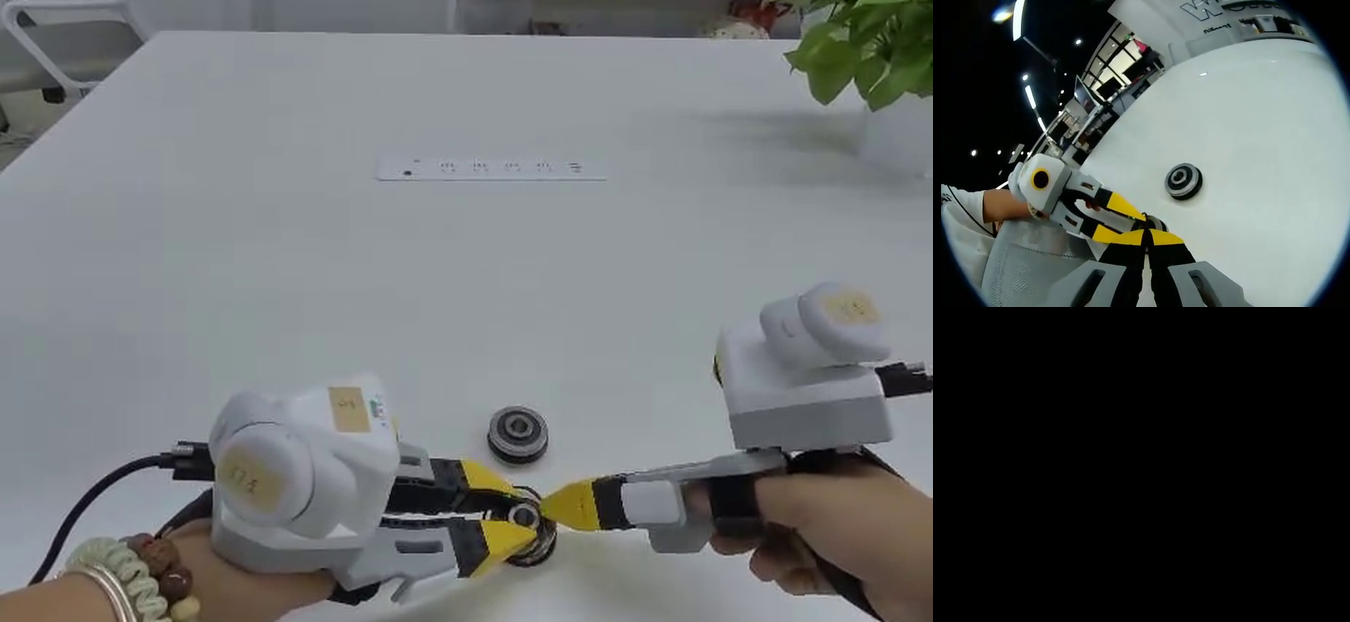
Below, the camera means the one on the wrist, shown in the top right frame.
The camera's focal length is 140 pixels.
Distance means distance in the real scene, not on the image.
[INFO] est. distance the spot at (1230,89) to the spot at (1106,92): 100.7 inches
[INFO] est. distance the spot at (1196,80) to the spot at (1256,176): 15.8 inches
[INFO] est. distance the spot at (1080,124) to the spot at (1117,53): 103.3 inches
